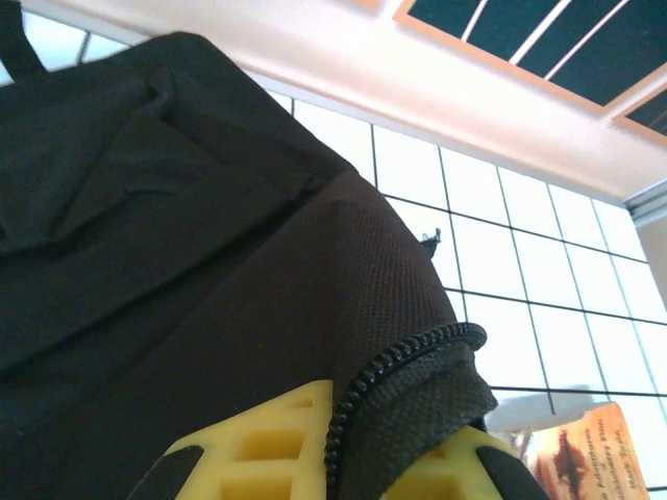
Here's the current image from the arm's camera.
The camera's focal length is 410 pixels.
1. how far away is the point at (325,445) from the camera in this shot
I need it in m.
0.065 meters
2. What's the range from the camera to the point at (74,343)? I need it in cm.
26.8 centimeters
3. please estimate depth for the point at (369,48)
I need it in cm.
44.4 centimeters
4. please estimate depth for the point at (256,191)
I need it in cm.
33.0 centimeters
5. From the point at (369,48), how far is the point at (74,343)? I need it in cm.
39.2 centimeters
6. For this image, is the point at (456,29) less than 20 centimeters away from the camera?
No
